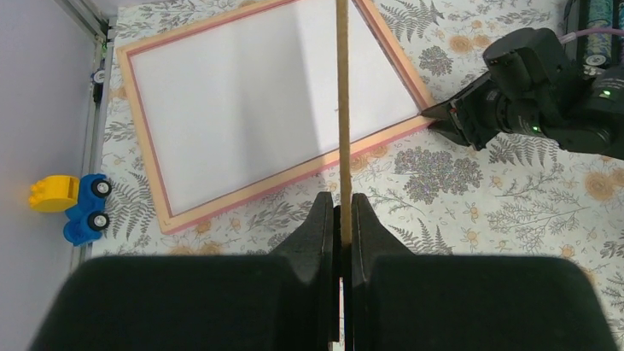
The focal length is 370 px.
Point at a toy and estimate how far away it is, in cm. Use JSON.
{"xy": [67, 193], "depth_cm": 47.0}
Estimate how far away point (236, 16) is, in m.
0.66
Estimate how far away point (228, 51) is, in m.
0.63
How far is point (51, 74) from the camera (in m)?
0.55
